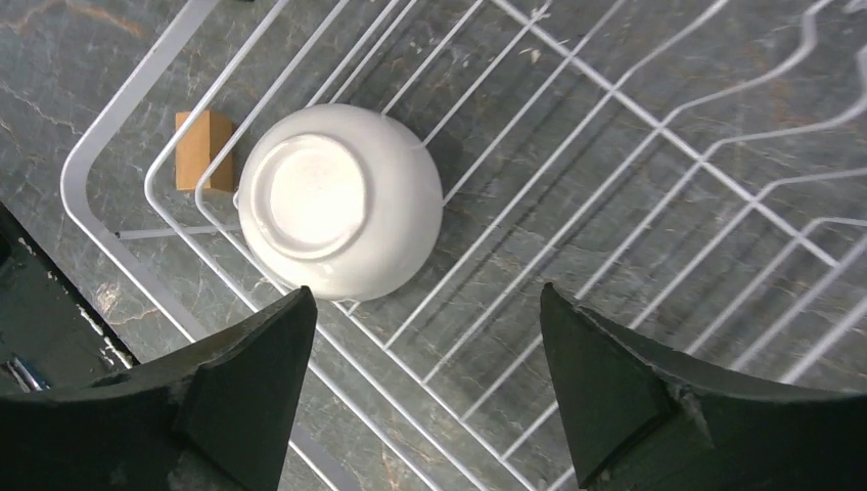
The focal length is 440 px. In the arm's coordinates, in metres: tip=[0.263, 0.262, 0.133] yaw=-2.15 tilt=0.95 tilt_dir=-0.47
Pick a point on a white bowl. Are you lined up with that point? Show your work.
White bowl: pixel (341, 188)
Spot straight below the gripper: (458, 284)
Offset right in the picture ~ -0.047 m
Offset up in the picture ~ 0.047 m
Picture right, in the arm's axes = (cos(yaw), sin(yaw)) = (cos(-2.15), sin(-2.15)) = (-0.547, -0.837)
Picture up, in the arm's axes = (-sin(yaw), cos(yaw)) = (0.837, -0.547)
Move = offset right * picture right + offset up * picture up = -0.047 * (-0.547, -0.837) + 0.047 * (0.837, -0.547) = (0.065, 0.014) m
Goal = tip + move = (0.263, 0.262) + (0.065, 0.014) = (0.328, 0.276) m
Distance to move = sqrt(0.065**2 + 0.014**2) = 0.066 m
Lined up (within 0.02 m)? 0.066 >= 0.02, so no
